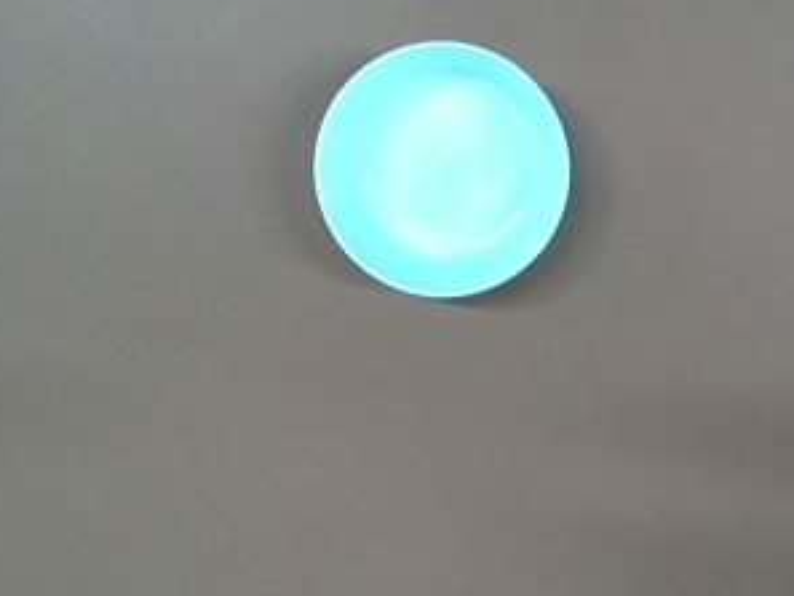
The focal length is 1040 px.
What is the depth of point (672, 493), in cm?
56.0
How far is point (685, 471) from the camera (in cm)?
55.8
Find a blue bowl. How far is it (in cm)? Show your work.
Position in the image: (442, 169)
Endpoints: (314, 169), (573, 169)
Apparent span = 573 - 314 = 259 px
True span ~ 12.6 cm
Distance = focal length * true span / apparent span = 1040 * 12.6 / 259 = 50.6 cm
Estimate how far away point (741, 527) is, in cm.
56.4
